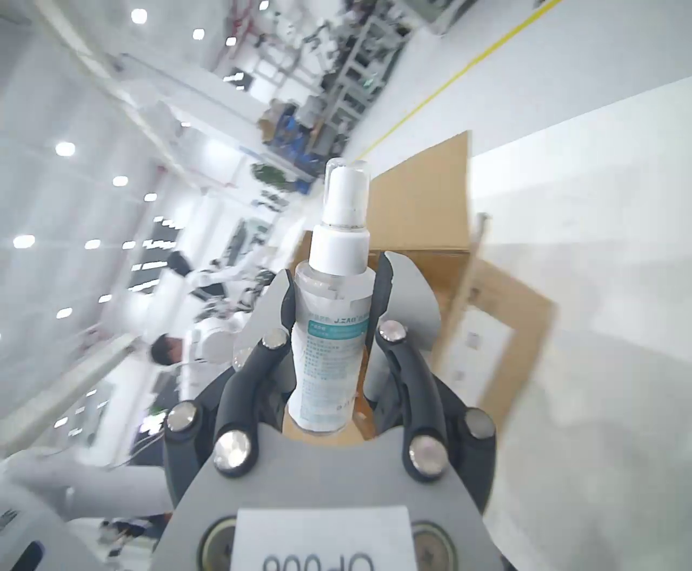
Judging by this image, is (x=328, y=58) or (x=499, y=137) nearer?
(x=499, y=137)

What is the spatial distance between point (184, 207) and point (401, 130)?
7202 millimetres

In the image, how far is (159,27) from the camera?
4.686 metres

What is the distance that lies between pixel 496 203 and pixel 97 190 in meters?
7.969

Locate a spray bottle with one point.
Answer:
[332,334]

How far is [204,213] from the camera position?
7.473 metres

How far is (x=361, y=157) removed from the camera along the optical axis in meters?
3.754

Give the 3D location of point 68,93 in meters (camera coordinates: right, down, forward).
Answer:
(-4.815, -3.339, 4.178)

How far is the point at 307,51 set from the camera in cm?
464.5

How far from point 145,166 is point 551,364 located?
911.5 cm

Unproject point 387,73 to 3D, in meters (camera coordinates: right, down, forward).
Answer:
(0.868, -3.474, 4.226)

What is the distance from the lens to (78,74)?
417.1 cm

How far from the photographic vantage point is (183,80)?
16.677 feet

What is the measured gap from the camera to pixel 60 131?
4.305m

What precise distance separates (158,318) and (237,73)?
711.0 cm

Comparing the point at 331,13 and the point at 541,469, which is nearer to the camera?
the point at 541,469

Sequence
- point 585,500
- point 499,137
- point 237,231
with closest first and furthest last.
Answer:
point 585,500 → point 499,137 → point 237,231

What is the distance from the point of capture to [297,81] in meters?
4.995
